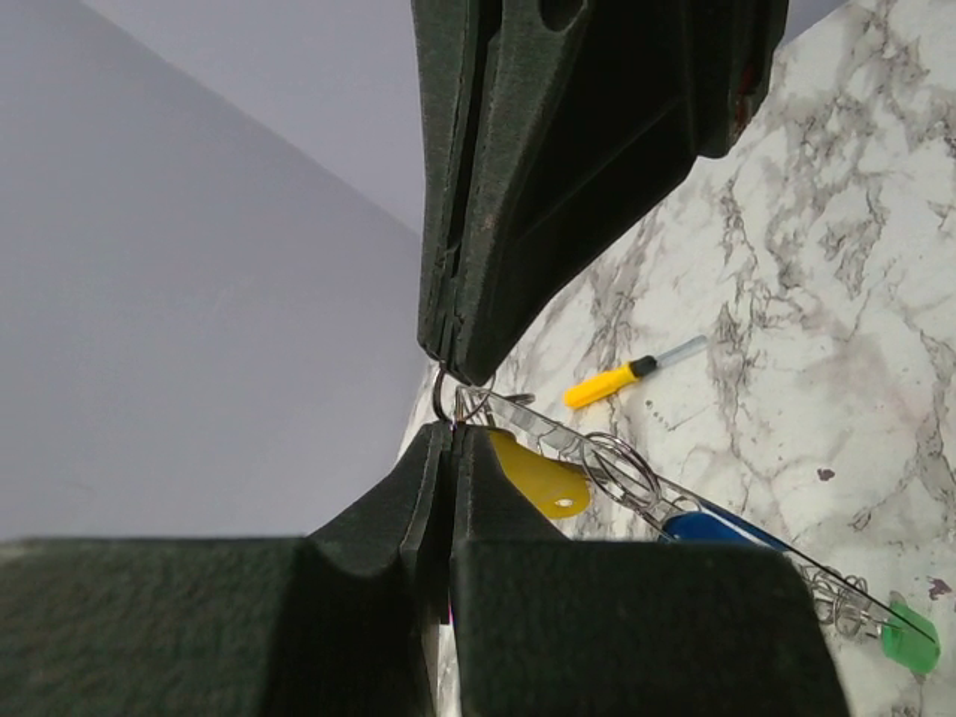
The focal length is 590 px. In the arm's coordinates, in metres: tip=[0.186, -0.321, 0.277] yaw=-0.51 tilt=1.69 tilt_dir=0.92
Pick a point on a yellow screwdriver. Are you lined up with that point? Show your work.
Yellow screwdriver: at (599, 387)
Going straight down, the gripper lands at: (925, 699)
Gap right in the picture: about -0.109 m
Gap up in the picture: about 0.281 m
Picture right, in the arm's axes = (cos(yaw), sin(yaw)) = (cos(-0.51), sin(-0.51)) = (0.873, -0.488)
Picture up, in the arm's axes = (-sin(yaw), cos(yaw)) = (0.488, 0.873)
Move = gap right * picture right + gap up * picture up = -0.109 * (0.873, -0.488) + 0.281 * (0.488, 0.873) = (0.042, 0.299) m
New position = tip + move = (0.186, -0.321) + (0.042, 0.299) = (0.228, -0.022) m
Length of the move = sqrt(0.042^2 + 0.299^2) = 0.302 m
Lined up (within 0.02 m)? 0.302 >= 0.02, so no
